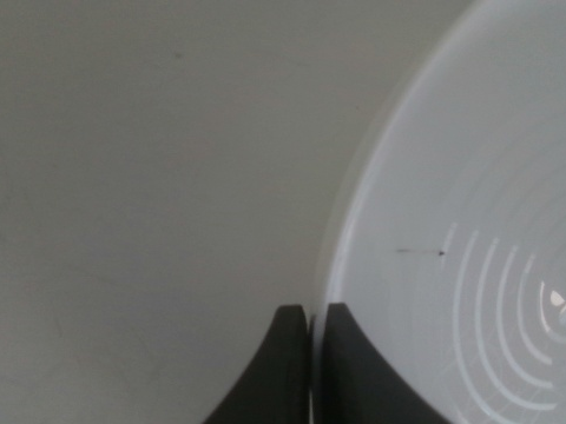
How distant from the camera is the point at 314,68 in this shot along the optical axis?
0.503 feet

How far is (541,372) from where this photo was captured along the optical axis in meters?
0.164

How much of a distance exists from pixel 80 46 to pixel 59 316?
0.067 meters

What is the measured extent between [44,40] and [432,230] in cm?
11.0

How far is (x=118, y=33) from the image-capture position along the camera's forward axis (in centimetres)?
13.7

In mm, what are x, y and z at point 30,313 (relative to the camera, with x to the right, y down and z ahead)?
(-61, 25, 133)

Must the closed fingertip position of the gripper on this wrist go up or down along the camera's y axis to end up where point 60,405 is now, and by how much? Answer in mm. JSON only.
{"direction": "down", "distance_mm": 19}

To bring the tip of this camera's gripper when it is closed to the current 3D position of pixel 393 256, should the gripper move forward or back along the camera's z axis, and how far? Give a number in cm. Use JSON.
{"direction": "forward", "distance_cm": 2.6}

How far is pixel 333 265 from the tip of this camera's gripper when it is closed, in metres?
0.028

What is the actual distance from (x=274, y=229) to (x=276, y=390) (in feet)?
0.241

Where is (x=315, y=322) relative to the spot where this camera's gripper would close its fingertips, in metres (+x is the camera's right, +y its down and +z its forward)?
(-0.001, -0.004, 0.005)

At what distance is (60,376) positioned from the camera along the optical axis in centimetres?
13.5

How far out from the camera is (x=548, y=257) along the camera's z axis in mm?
159

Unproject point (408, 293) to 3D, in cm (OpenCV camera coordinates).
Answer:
(3.5, 2.3, 14.7)

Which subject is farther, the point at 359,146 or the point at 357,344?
the point at 359,146

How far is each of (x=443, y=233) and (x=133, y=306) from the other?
0.086 m

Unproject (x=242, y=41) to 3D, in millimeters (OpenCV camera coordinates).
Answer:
(-11, -46, 146)

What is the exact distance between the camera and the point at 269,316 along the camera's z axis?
152 mm

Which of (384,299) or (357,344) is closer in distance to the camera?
(357,344)

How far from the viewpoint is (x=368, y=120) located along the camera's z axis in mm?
159

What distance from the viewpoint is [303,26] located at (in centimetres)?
15.2

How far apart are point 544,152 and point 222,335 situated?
10.7 cm

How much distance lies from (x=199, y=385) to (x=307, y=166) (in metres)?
0.068

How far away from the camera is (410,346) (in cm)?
14.8
